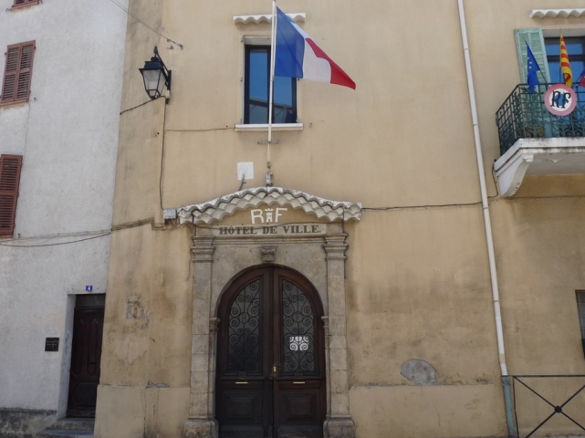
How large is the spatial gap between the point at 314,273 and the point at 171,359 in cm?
254

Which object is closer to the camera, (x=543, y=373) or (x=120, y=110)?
(x=543, y=373)

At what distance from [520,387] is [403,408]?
174 centimetres

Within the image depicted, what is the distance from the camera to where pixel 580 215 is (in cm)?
801

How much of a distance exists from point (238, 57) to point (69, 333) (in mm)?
5687

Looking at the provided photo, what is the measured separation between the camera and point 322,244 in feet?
26.4

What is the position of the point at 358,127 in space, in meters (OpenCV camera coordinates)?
(1.10, -1.53, 8.53)

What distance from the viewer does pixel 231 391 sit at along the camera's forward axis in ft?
25.9

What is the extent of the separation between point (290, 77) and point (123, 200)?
3.50 metres

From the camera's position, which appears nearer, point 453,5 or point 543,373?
point 543,373

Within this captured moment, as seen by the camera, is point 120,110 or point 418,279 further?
point 120,110

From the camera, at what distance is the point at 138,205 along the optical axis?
28.0 ft

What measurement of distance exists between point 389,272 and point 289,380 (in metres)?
2.27

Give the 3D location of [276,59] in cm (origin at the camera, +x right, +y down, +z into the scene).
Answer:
(-26, -248, 797)

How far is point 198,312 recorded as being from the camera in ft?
25.8

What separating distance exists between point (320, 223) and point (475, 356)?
3070mm

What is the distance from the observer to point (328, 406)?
7.57m

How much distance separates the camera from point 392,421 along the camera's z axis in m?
7.45

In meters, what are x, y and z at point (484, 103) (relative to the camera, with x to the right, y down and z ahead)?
(3.19, -1.92, 8.48)

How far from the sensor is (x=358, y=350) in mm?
7741

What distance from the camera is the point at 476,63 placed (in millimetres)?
8665
